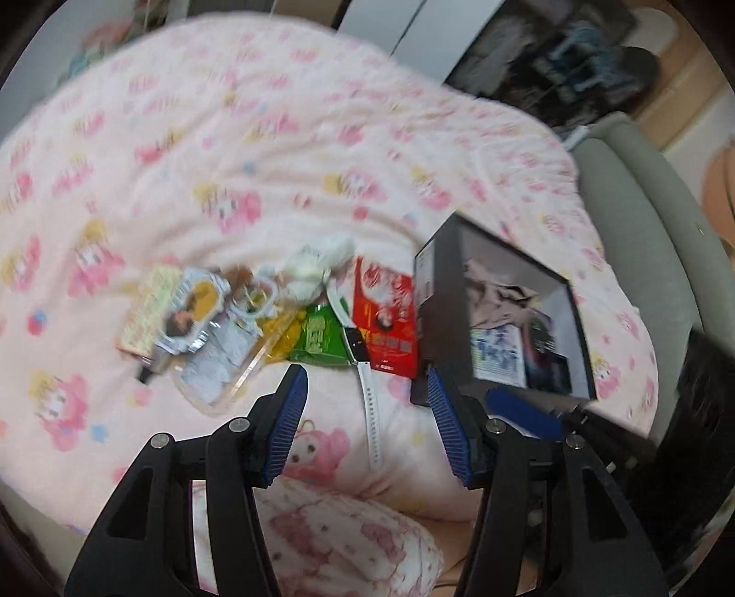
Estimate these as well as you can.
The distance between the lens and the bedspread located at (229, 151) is 0.357 m.
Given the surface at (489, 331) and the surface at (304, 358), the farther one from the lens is the surface at (489, 331).
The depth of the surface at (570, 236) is 0.619 m.
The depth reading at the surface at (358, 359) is 0.290 m.
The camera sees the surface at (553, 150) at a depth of 0.826 m.
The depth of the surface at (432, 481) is 0.271 m.
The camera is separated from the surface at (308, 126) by 0.433 m.
